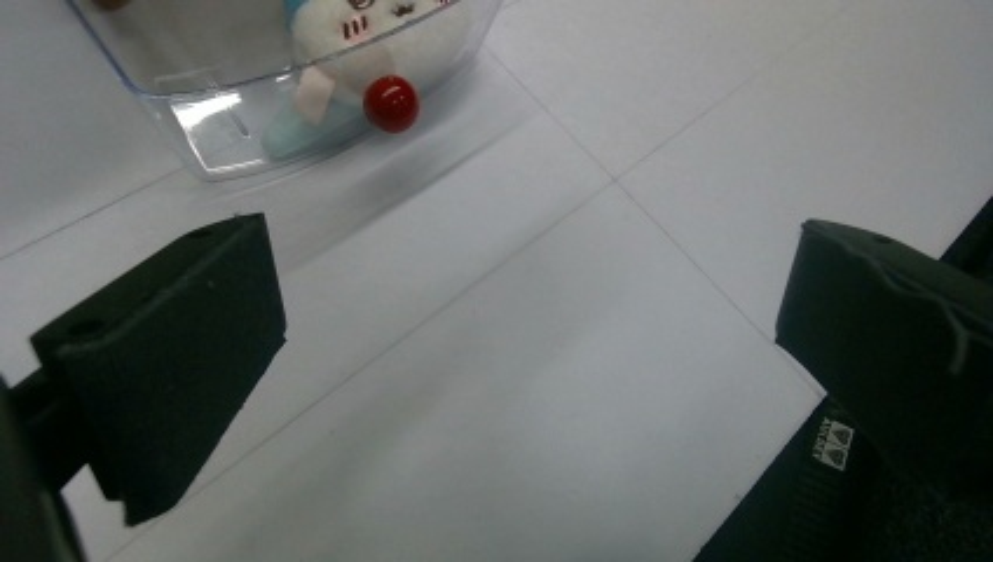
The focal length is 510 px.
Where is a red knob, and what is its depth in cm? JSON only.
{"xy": [392, 104], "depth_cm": 15.2}
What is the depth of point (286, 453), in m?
0.14
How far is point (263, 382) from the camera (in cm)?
14.9
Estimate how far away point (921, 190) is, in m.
0.22
